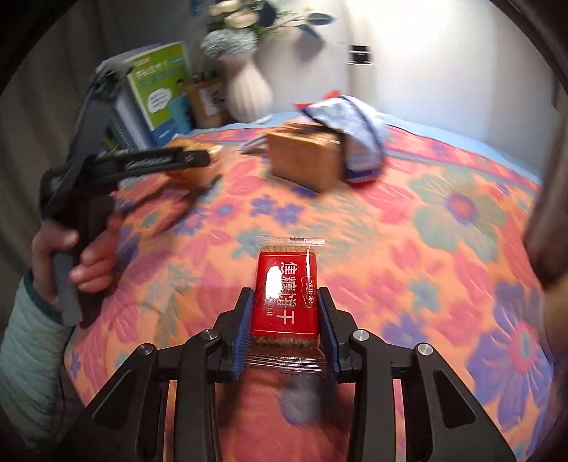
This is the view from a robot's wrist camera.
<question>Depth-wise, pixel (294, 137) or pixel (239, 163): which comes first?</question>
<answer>pixel (294, 137)</answer>
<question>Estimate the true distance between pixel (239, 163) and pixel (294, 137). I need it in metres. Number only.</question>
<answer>0.116</answer>
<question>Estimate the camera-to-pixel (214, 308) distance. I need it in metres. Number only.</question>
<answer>0.143</answer>
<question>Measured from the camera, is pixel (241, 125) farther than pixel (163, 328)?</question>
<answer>Yes.</answer>
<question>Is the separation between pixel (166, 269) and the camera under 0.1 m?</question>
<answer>No.</answer>
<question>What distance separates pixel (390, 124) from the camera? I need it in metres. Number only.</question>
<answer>0.235</answer>
